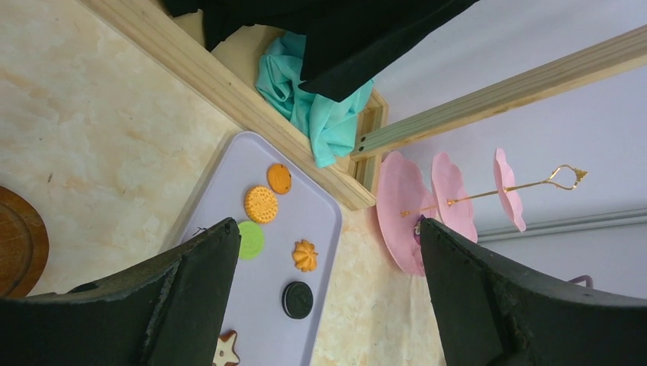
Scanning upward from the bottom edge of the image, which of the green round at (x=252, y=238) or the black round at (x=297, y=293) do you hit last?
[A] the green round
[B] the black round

A

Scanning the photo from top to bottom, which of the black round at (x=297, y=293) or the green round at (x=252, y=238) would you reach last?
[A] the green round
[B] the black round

B

